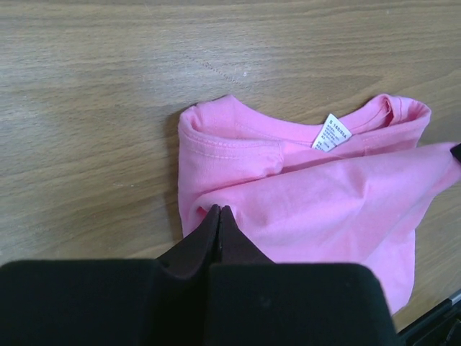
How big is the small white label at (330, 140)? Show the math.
Actual span: about 2.7 cm
Edges: (325, 151), (341, 123)
Span in the image = sqrt((341 - 325)^2 + (151 - 123)^2) = 32 px
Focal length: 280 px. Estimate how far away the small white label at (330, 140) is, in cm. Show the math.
Distance from the camera = focal length * actual span / span in the image = 280 * 2.7 / 32 = 23.6 cm
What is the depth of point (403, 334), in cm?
37.1
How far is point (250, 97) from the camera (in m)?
0.20
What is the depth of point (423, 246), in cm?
34.9
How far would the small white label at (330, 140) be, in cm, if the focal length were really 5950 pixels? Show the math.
Distance from the camera = focal length * actual span / span in the image = 5950 * 2.7 / 32 = 502.0 cm
